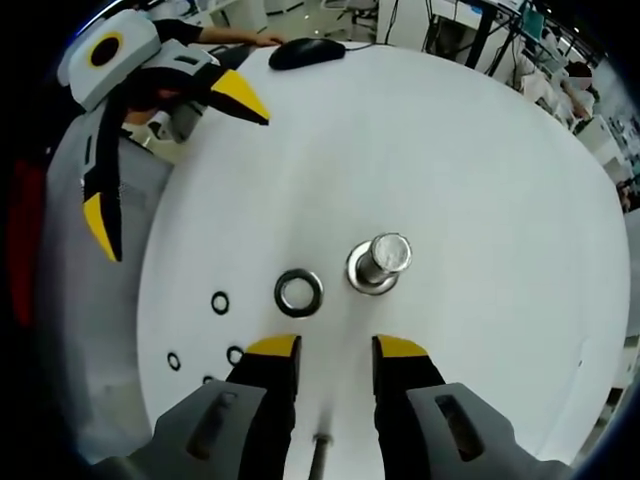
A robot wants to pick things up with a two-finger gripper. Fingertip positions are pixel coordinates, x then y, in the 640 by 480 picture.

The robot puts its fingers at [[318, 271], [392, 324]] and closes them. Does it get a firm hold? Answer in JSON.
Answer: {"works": false, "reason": "slips"}

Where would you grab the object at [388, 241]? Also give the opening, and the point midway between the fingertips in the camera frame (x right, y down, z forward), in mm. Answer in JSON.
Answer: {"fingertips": [[355, 236], [403, 290]], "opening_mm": 40, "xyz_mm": [28, 10, 112]}

